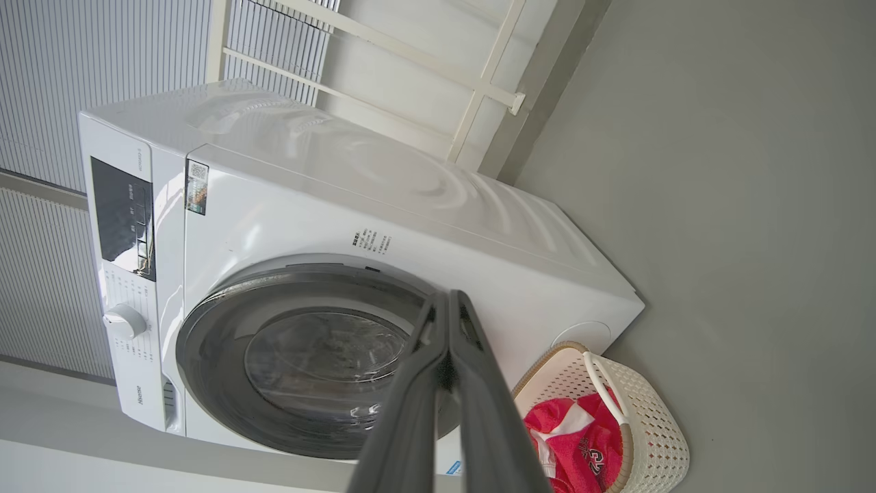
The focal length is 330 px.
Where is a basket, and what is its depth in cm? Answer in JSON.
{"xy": [573, 374], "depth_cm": 54.9}
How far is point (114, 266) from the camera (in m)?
0.454
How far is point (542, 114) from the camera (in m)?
1.049
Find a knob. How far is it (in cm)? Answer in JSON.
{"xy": [123, 320], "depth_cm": 47.9}
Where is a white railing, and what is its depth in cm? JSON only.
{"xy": [482, 86], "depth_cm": 105.1}
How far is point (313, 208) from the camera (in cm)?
40.8
